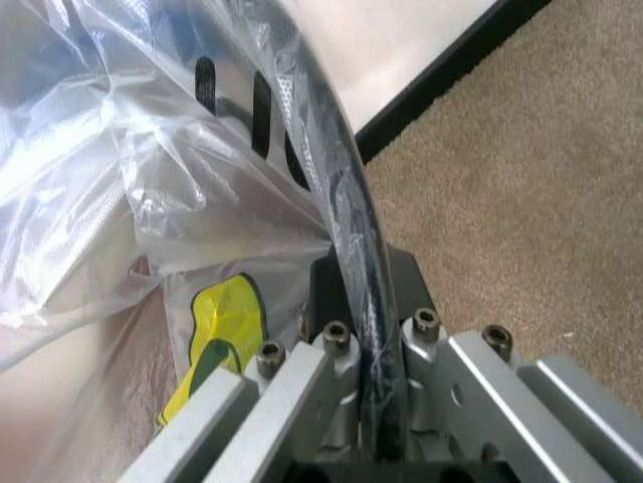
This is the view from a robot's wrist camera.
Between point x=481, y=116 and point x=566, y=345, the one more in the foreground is point x=566, y=345.
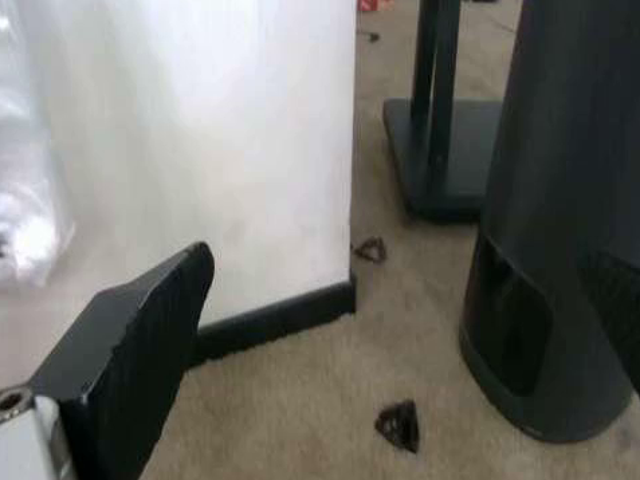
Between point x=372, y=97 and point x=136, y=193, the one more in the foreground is point x=136, y=193.
